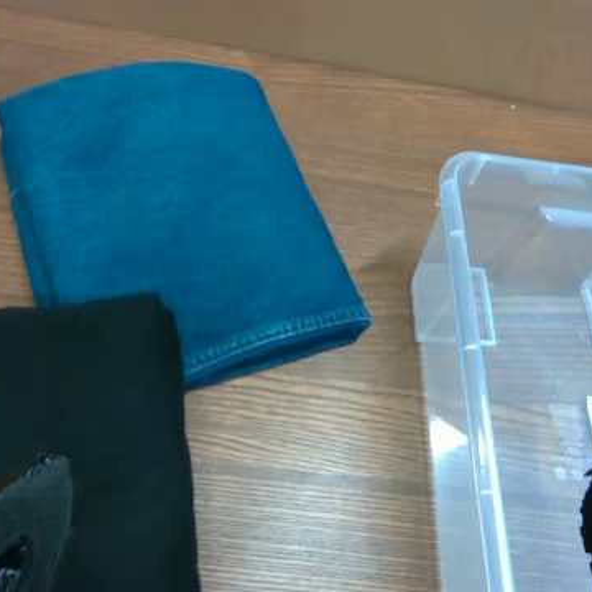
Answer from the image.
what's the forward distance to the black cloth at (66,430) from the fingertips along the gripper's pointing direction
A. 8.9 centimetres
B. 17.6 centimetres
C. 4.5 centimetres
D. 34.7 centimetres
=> B
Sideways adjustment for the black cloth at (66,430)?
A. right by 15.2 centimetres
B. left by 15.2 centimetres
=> B
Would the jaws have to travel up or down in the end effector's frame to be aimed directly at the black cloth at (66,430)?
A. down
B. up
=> A
